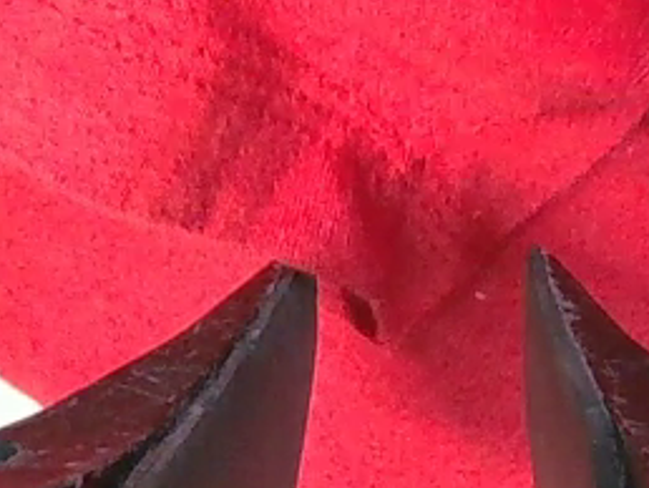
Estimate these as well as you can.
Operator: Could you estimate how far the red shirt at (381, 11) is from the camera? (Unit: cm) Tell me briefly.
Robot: It's 12.4 cm away.
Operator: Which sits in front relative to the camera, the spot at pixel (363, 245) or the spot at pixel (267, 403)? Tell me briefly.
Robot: The closer one is the spot at pixel (267, 403).
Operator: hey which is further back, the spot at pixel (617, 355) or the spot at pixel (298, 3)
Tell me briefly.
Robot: The spot at pixel (298, 3), it's more distant.
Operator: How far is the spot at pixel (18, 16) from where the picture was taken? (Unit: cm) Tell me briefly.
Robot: That's 12.9 cm.
